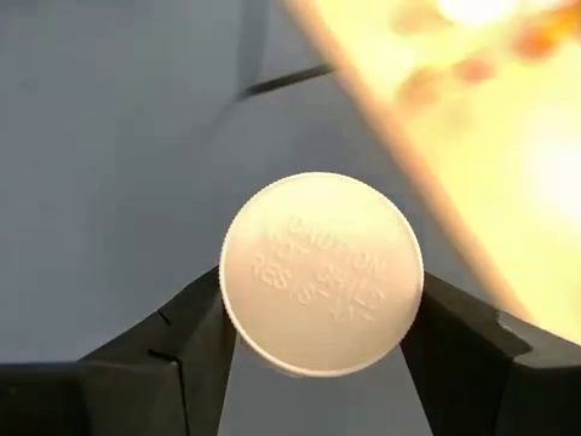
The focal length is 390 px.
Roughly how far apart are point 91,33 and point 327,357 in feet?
1.456

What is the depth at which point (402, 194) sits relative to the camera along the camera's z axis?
38.2cm

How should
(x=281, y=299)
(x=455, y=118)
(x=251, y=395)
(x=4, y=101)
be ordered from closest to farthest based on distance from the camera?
(x=281, y=299), (x=455, y=118), (x=251, y=395), (x=4, y=101)

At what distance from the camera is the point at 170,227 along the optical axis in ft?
1.089

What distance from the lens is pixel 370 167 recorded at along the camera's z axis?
38.9 centimetres

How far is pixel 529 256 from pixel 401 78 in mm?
126

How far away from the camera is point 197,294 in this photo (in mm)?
82

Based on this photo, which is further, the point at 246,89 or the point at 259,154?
the point at 246,89

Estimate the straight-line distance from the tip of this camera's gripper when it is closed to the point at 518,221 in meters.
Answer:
0.156

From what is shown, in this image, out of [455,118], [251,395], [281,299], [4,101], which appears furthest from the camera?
[4,101]

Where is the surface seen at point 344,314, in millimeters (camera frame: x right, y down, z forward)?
(11, 20, 83)

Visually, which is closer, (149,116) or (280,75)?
(149,116)

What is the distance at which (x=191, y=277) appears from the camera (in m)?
0.318

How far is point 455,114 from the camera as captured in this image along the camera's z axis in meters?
0.238

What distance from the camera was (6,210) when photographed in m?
0.316

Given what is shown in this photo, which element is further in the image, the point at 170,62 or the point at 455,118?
the point at 170,62

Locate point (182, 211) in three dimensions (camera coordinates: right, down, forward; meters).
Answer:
(-0.093, -0.006, 0.339)

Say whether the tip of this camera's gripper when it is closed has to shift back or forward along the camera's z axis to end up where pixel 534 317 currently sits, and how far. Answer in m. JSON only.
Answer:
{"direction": "forward", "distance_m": 0.083}

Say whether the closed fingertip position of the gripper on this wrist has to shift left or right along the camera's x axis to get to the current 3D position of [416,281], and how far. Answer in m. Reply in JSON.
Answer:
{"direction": "right", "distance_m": 0.018}

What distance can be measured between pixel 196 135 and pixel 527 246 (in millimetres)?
285

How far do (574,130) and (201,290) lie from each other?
10.52 inches

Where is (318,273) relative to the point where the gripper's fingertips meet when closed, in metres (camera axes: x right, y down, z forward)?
(-0.004, -0.007, -0.024)

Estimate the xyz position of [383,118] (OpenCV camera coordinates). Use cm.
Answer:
(5.5, -5.9, 23.4)

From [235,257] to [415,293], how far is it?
40 mm

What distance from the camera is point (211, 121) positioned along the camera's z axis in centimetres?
38.2

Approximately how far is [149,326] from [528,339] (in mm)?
65

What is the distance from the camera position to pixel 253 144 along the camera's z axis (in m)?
0.378
